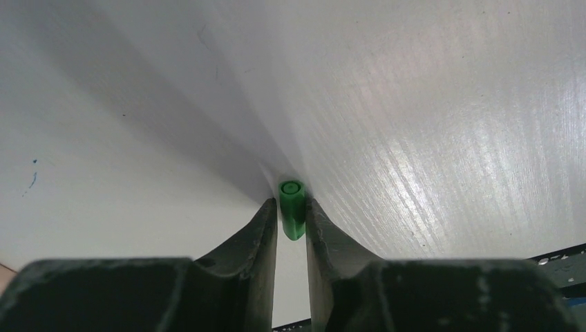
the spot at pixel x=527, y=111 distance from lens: 0.117 metres
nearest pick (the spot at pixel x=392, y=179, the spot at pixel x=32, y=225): The spot at pixel x=392, y=179
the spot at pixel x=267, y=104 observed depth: 0.115 metres
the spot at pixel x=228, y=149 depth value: 0.129 metres
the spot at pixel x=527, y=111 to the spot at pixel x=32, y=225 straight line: 0.247 metres
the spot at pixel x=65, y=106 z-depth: 0.116 metres
